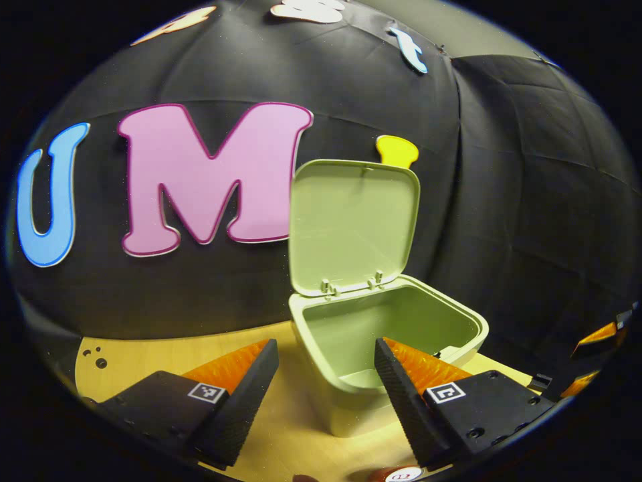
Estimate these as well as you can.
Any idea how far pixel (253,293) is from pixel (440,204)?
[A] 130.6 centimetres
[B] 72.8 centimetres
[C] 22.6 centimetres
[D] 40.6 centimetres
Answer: B
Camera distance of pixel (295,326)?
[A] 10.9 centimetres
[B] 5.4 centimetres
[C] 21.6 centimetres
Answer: C
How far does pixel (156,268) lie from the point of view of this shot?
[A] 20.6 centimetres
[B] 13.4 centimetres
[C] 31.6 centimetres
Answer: C
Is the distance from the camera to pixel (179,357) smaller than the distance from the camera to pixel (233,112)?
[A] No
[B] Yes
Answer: A
